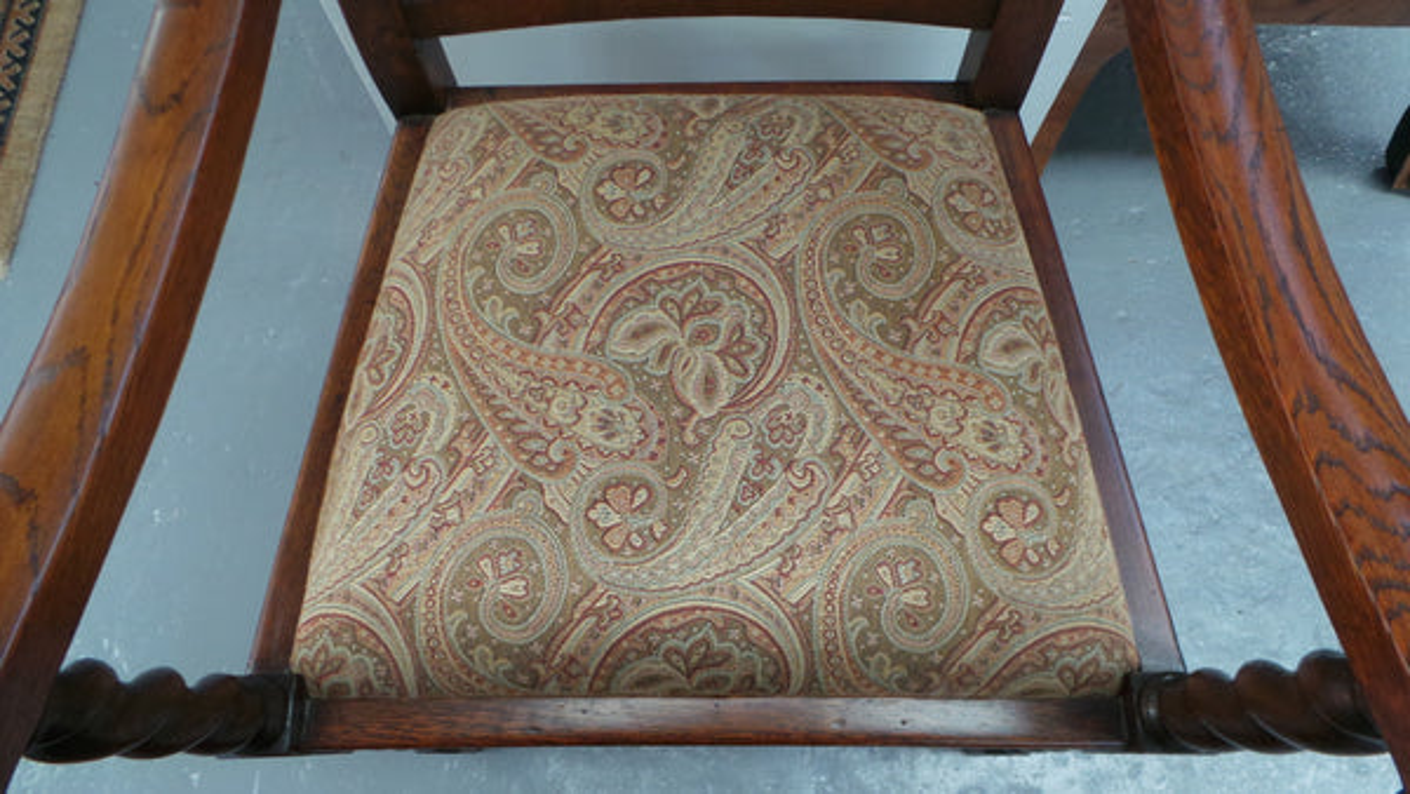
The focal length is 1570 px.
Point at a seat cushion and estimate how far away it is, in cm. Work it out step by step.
Location: (710, 421)
Edges: (351, 414), (1077, 421)
Size in the image = √((1077 − 351)² + (421 − 414)²) = 726 px
Actual size ≈ 42.0 cm
Distance = focal length × actual size ÷ size in the image = 1570 × 42.0 ÷ 726 = 90.8 cm
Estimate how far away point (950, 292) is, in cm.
94.3
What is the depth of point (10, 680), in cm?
66.4
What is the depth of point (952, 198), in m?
0.978
